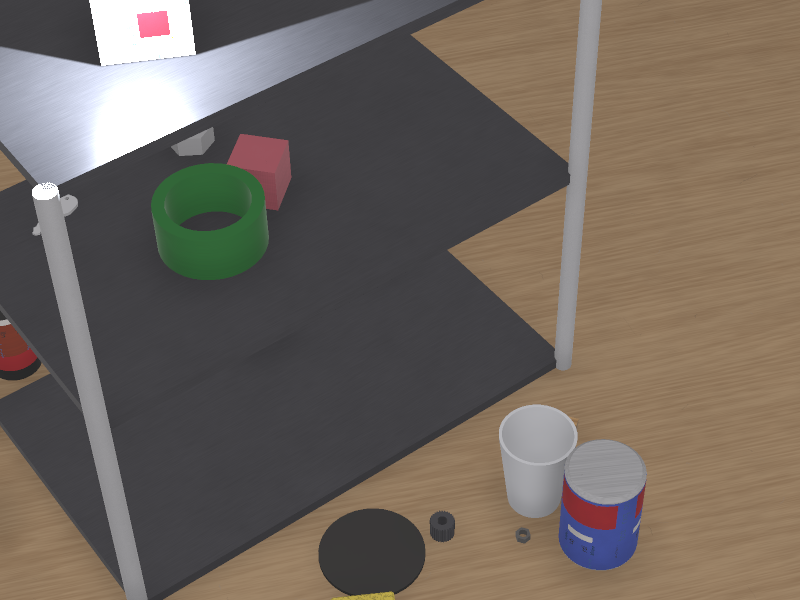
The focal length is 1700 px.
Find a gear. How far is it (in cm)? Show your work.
Pixel: (442, 526)
Endpoints: (442, 510), (442, 541)
Size in the image = 541 - 510 = 31 px
Physical size ≈ 2.9 cm
Depth = focal length × physical size / size in the image = 1700 × 2.9 / 31 = 159.0 cm
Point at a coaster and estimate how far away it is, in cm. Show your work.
Pixel: (371, 552)
Endpoints: (318, 553), (424, 550)
Size in the image = √((424 - 318)² + (553 - 550)²) = 106 px
Physical size ≈ 10.0 cm
Depth = focal length × physical size / size in the image = 1700 × 10.0 / 106 = 160.4 cm
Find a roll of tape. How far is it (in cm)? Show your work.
Pixel: (214, 245)
Endpoints: (154, 227), (266, 215)
Size in the image = √((266 - 154)² + (227 - 215)²) = 113 px
Physical size ≈ 9.7 cm
Depth = focal length × physical size / size in the image = 1700 × 9.7 / 113 = 145.9 cm
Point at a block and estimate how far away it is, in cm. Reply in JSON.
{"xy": [265, 164], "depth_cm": 151.4}
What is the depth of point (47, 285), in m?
1.477
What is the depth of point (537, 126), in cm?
202.5
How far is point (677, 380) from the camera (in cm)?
174.4
